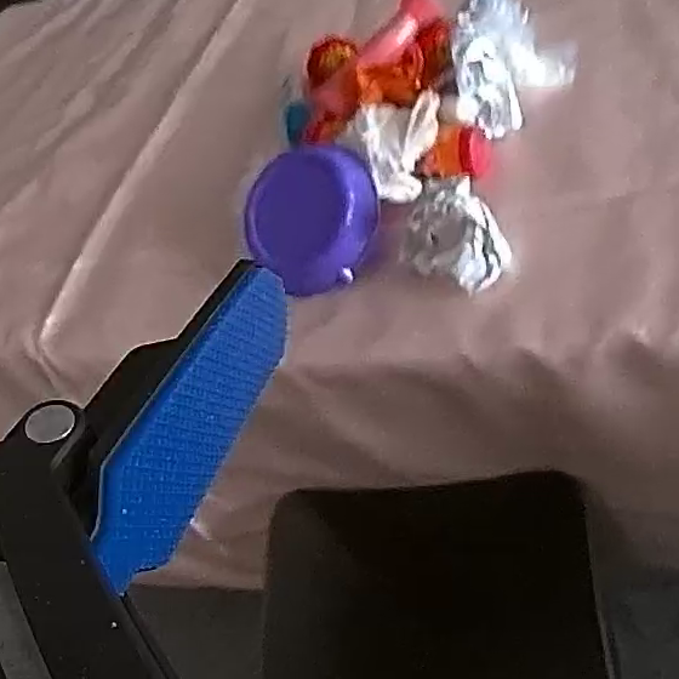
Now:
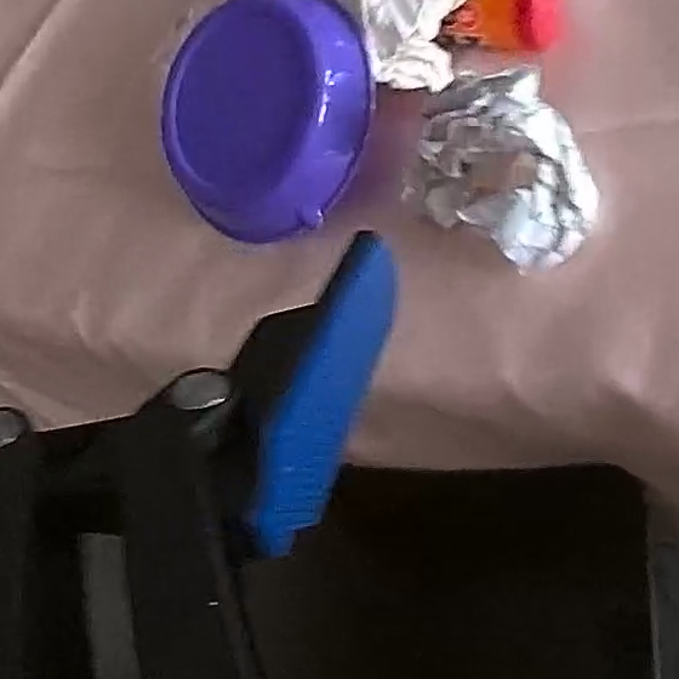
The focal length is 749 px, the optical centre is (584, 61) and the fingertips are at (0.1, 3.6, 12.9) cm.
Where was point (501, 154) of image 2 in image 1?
[453, 225]
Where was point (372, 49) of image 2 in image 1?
[376, 178]
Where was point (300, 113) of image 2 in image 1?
[335, 220]
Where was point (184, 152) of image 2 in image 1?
[264, 247]
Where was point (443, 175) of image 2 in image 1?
[421, 244]
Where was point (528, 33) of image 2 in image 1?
[468, 165]
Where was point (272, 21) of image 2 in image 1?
[315, 166]
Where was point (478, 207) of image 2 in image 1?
[442, 257]
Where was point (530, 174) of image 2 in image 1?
[470, 235]
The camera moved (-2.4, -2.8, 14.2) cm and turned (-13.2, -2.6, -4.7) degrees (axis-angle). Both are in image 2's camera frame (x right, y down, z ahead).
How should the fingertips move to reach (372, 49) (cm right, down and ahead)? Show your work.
Same point in image 1: (376, 178)
Lens distortion: too large to triangulate
Depth ≈ 19.9 cm
Right of the camera ≈ -5.8 cm
Down from the camera ≈ -0.3 cm
From the fingertips = (right, down, depth) - fingertips = (-5.8, -0.3, 19.9) - (0.1, 3.6, 12.9) = (-5.9, -3.9, 7.0) cm
Between the fingers? no
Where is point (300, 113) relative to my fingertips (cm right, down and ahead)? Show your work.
Same point in image 1: (335, 220)
Lens distortion: too large to triangulate
Depth ≈ 18.2 cm
Right of the camera ≈ -7.3 cm
Down from the camera ≈ 1.3 cm
From the fingertips = (right, down, depth) - fingertips = (-7.3, 1.3, 18.2) - (0.1, 3.6, 12.9) = (-7.4, -2.3, 5.3) cm
Between the fingers? no
